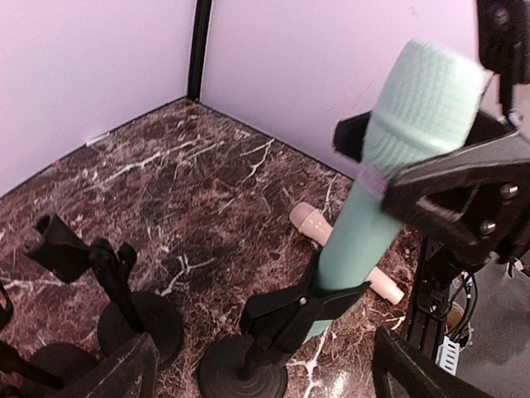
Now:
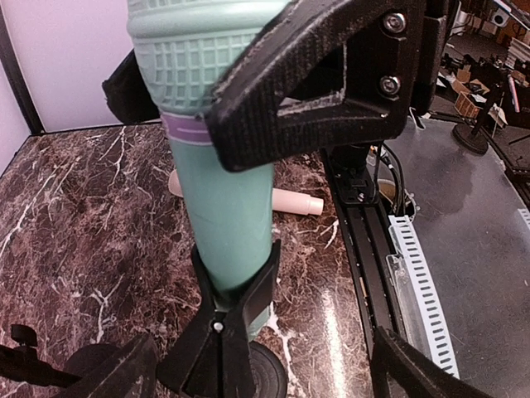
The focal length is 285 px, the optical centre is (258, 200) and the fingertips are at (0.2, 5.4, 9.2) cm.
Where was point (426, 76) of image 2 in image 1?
[513, 237]
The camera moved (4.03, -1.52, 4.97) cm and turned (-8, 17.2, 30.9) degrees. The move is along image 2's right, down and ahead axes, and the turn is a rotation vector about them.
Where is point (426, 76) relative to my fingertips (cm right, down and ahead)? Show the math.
Match in image 1: (513, 237)
Lens distortion: too large to triangulate
Depth ≈ 8.6 cm
Right of the camera ≈ 6.3 cm
Down from the camera ≈ -4.6 cm
Offset = (right, down, depth) − fingertips = (6.3, -4.6, 8.6) − (0.2, 5.4, 9.2) = (6.1, -10.0, -0.6) cm
Would the fingertips close on that exact spot? no
